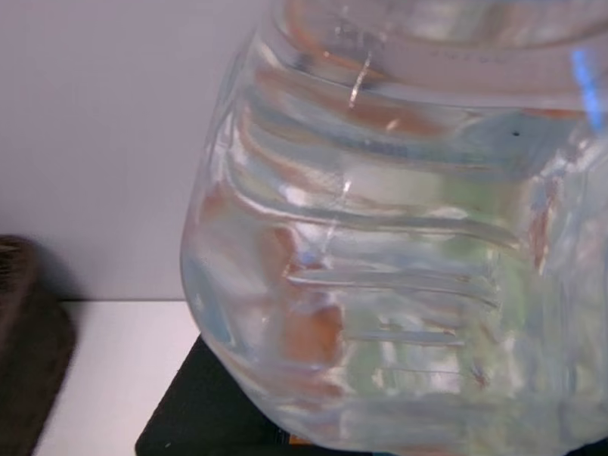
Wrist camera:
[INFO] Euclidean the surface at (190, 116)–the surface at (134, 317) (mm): 248
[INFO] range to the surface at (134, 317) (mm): 470
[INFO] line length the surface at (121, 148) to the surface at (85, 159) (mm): 30
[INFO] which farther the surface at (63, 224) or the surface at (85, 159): surface at (63, 224)
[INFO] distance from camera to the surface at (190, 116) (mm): 290
